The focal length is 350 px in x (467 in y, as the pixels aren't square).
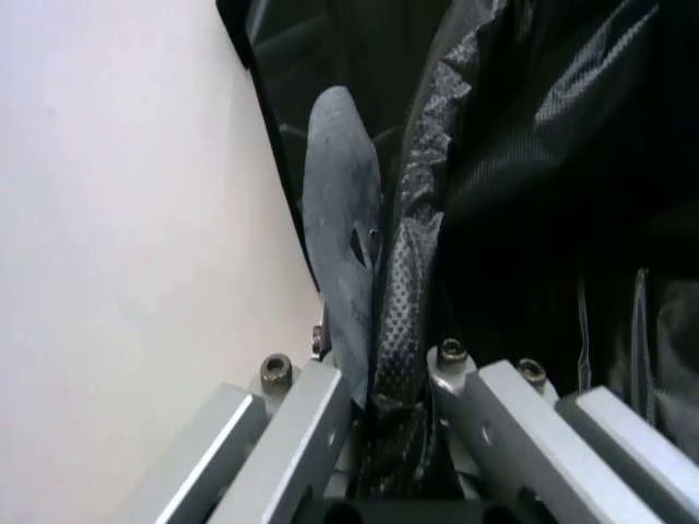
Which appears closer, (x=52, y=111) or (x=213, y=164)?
(x=52, y=111)

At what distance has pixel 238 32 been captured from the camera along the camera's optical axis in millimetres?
340

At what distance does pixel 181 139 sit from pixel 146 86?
0.145ft

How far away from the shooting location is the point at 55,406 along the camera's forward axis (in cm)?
35.6

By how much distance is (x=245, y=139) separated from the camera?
1.237 ft

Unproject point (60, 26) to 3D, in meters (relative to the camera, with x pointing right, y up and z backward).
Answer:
(-0.229, 0.145, -0.280)

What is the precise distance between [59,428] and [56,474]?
4.4 centimetres

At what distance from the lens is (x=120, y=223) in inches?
13.36

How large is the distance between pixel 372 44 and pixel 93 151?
0.933 feet

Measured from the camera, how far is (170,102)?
332 mm

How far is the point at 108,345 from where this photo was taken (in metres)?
0.365

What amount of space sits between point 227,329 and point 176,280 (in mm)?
77

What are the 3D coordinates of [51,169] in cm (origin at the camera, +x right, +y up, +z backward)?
(-25.5, 6.3, -30.2)

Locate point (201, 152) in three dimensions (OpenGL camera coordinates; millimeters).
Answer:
(-148, 88, -358)

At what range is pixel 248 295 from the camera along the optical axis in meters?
0.431

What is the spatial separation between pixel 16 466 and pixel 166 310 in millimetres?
180

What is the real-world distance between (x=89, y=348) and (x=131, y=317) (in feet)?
0.147

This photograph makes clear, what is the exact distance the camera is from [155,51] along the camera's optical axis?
31.5 cm

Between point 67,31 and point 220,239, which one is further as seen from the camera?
point 220,239

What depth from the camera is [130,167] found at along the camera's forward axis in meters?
0.331
